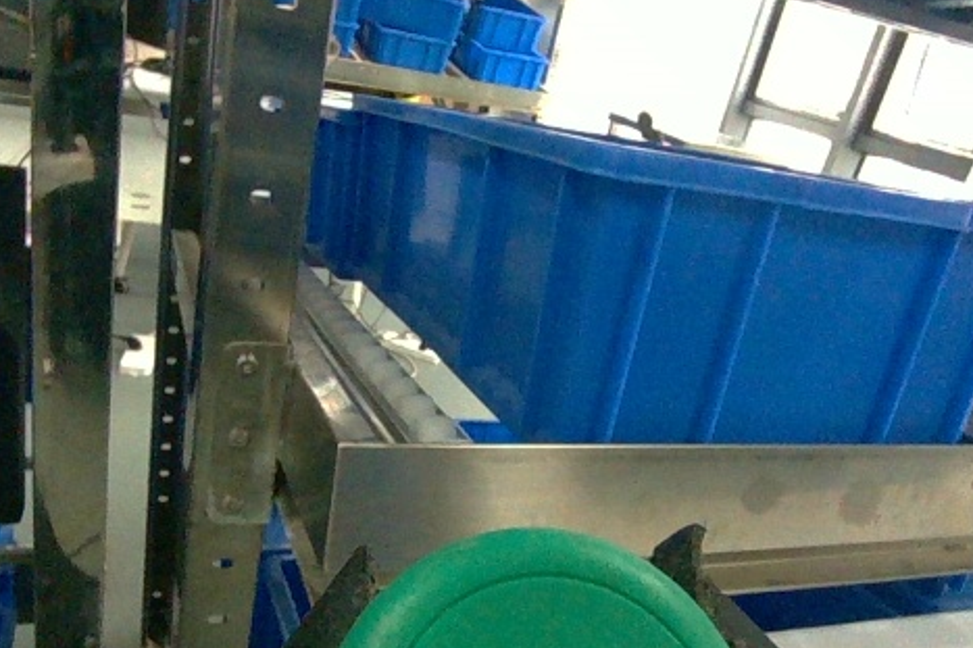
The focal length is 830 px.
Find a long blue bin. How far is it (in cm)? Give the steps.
Position in the image: (617, 292)
Edges: (655, 441), (705, 156)
Apparent size = √((705 - 655)² + (441 - 156)²) = 289 px
Actual size ≈ 15.1 cm
Distance = focal length · actual size / apparent size = 830 · 15.1 / 289 = 43.4 cm
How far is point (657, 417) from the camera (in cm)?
44.3
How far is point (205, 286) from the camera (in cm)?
44.6
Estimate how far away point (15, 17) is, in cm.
33.9
